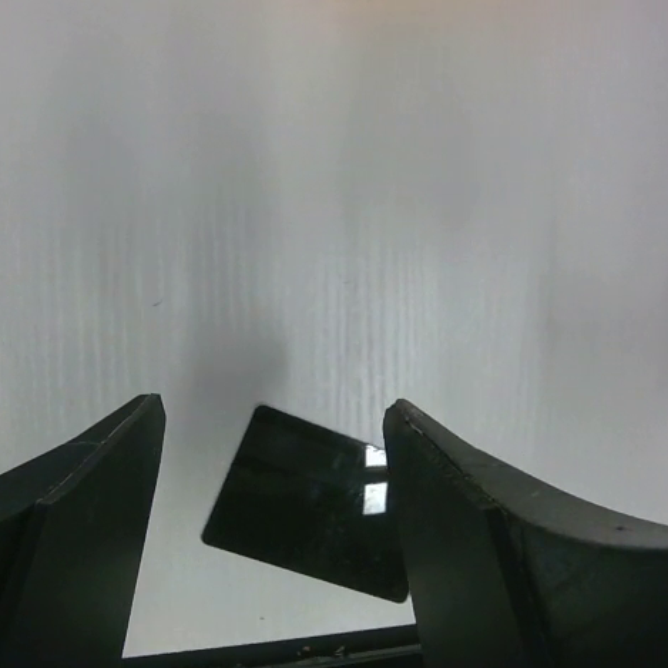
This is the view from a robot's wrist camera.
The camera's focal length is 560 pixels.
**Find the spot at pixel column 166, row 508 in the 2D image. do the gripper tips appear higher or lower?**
higher

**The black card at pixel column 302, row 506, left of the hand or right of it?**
right

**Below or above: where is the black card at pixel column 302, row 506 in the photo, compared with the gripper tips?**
below

